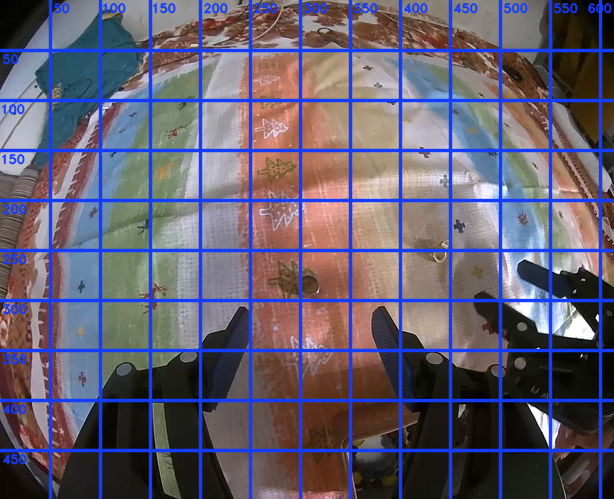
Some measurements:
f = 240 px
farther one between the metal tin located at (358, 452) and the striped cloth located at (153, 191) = The striped cloth
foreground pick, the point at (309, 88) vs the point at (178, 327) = The point at (178, 327)
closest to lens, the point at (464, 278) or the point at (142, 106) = The point at (464, 278)
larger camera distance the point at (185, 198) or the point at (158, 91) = The point at (158, 91)
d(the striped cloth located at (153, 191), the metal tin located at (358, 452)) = 34 cm
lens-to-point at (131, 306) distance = 18 cm
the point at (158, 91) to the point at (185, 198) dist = 34 cm
